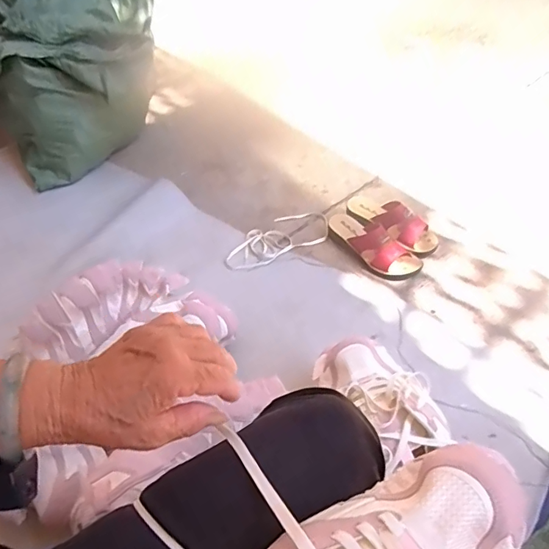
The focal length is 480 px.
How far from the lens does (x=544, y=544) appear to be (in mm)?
683

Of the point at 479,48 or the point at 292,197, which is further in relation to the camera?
the point at 479,48

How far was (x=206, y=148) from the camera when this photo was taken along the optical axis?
1.319 metres

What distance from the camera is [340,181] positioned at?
4.029 ft

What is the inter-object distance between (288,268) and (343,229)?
15.5 cm

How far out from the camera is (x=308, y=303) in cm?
96.6

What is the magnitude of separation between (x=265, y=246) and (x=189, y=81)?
29.02 inches

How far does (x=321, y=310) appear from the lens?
37.42 inches

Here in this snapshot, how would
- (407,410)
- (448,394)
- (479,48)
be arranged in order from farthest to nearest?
1. (479,48)
2. (448,394)
3. (407,410)

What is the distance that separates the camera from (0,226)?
3.942ft

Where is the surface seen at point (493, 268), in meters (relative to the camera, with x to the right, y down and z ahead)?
(0.464, -0.014, 1.012)

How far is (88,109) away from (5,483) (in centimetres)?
101.1

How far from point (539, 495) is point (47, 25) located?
1.306 meters

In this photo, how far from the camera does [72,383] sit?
29.2cm

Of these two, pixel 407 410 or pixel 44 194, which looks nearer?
pixel 407 410

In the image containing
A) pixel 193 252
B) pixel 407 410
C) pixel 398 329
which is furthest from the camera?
pixel 193 252

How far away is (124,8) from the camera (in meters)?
1.281

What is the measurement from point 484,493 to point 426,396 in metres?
0.290

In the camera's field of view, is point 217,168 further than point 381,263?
Yes

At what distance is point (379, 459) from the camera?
374 millimetres

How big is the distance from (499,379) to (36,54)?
3.851ft

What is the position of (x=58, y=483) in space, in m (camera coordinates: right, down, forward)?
(-0.297, 0.288, 0.657)

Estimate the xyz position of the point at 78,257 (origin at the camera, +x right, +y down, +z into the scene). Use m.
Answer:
(-0.446, -0.040, 1.084)
